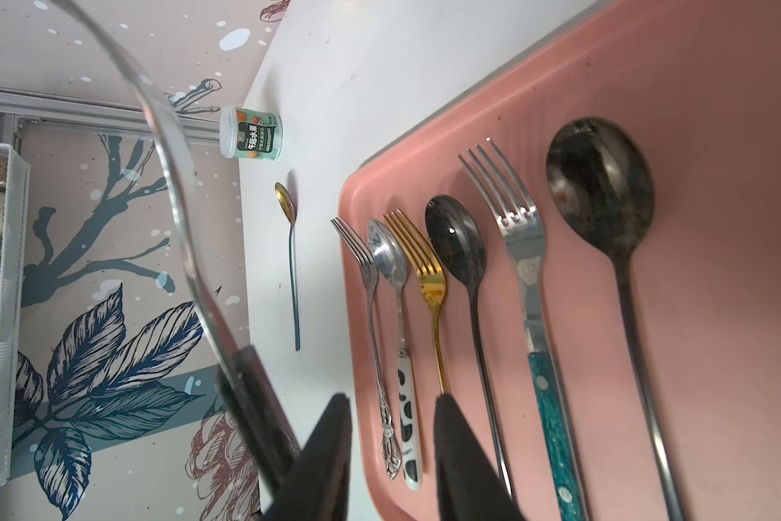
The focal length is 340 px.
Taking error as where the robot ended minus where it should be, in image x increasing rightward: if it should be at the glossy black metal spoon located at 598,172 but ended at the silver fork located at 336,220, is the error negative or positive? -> Negative
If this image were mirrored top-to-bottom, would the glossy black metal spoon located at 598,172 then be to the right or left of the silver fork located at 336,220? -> Right
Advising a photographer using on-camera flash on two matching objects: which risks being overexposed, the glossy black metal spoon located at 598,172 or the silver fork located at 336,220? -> The glossy black metal spoon
